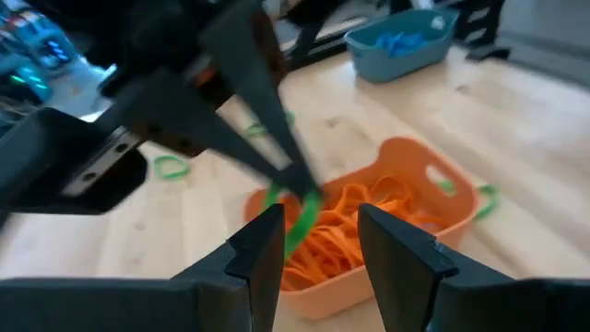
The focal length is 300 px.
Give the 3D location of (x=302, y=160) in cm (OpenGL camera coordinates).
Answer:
(0.2, 0.3, -11.6)

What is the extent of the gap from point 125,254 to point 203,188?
106mm

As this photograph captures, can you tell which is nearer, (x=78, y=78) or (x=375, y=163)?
(x=375, y=163)

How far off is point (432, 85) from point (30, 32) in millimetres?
5474

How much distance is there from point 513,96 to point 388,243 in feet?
1.227

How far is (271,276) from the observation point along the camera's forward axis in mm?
78

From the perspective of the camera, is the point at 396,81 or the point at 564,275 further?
the point at 396,81

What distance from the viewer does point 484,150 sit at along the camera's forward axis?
11.74 inches

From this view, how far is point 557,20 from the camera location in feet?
7.289

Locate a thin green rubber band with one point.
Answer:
(302, 219)

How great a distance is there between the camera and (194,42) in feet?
0.412

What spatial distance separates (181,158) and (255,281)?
0.400 m

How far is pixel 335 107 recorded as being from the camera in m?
0.433

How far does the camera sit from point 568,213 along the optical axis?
0.228 meters

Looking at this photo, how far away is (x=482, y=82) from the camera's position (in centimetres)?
39.1

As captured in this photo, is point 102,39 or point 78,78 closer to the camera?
point 102,39

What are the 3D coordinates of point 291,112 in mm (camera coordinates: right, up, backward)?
(-8, 84, -449)

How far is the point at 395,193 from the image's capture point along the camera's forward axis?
26.2 cm
